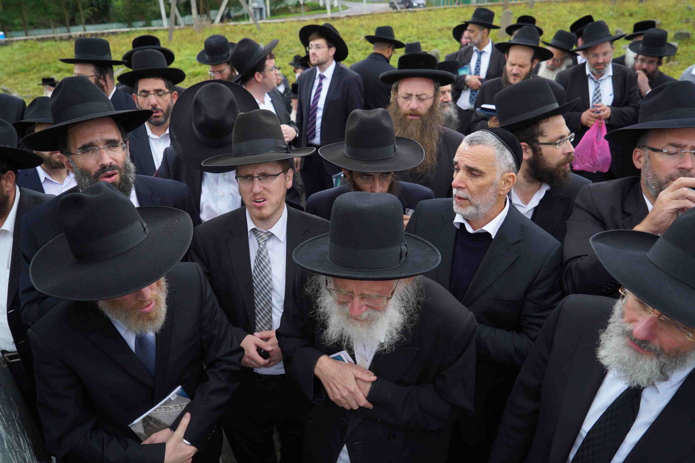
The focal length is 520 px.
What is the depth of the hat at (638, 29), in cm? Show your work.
Opposite edges: (623, 38), (654, 20)
Physical span: about 28.2 cm
Apparent span = sqrt((654 - 623)^2 + (38 - 20)^2) = 36 px
Depth = focal length * physical span / apparent span = 520 * 28.2 / 36 = 407.3 cm
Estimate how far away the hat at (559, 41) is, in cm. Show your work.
Opposite edges: (545, 42), (572, 50)
Physical span: about 22.4 cm
Apparent span = sqrt((572 - 545)^2 + (50 - 42)^2) = 28 px
Depth = focal length * physical span / apparent span = 520 * 22.4 / 28 = 416.0 cm
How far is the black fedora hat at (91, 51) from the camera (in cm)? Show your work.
Opposite edges: (59, 59), (124, 62)
Physical span: about 36.5 cm
Apparent span = sqrt((124 - 59)^2 + (62 - 59)^2) = 65 px
Depth = focal length * physical span / apparent span = 520 * 36.5 / 65 = 292.0 cm
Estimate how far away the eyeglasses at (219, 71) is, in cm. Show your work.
Opposite edges: (208, 73), (232, 69)
Physical span: about 16.5 cm
Apparent span = sqrt((232 - 208)^2 + (73 - 69)^2) = 24 px
Depth = focal length * physical span / apparent span = 520 * 16.5 / 24 = 357.5 cm
